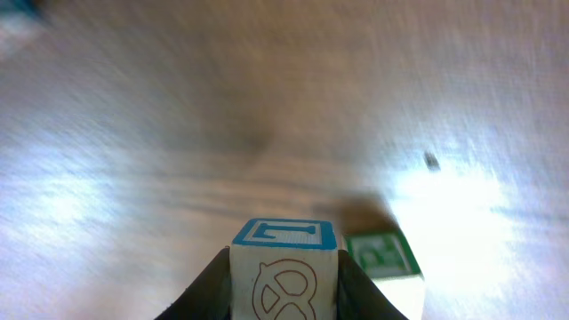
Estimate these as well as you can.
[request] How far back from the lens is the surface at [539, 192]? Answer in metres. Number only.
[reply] 0.134
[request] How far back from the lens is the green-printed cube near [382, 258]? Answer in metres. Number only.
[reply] 0.133
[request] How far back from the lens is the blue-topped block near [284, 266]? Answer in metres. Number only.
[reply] 0.076
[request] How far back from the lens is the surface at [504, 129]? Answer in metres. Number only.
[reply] 0.119
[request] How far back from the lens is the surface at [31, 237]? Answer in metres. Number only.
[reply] 0.156
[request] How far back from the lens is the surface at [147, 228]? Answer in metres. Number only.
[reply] 0.150
